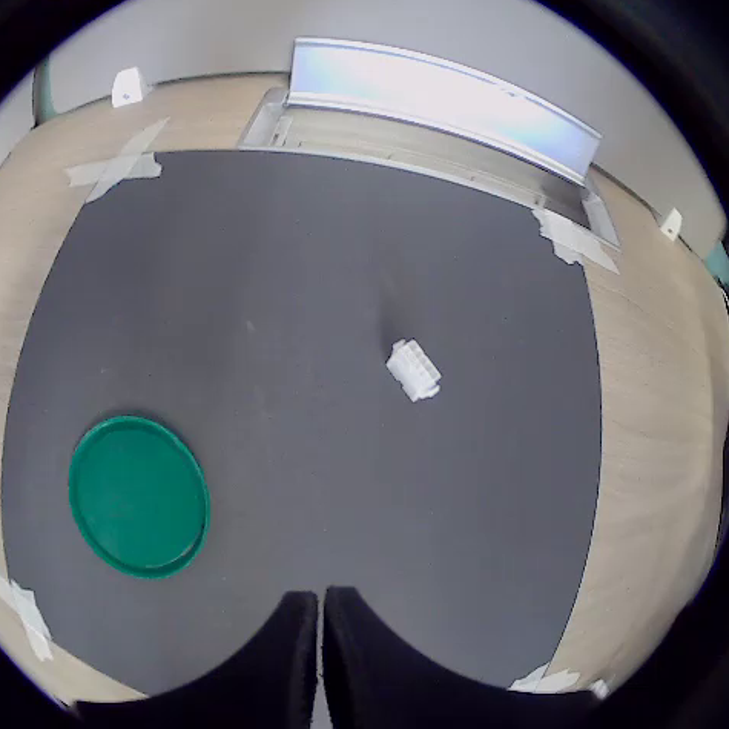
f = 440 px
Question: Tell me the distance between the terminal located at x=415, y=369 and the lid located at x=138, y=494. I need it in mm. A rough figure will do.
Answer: 151 millimeters

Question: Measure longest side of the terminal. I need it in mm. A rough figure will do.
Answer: 32 millimeters

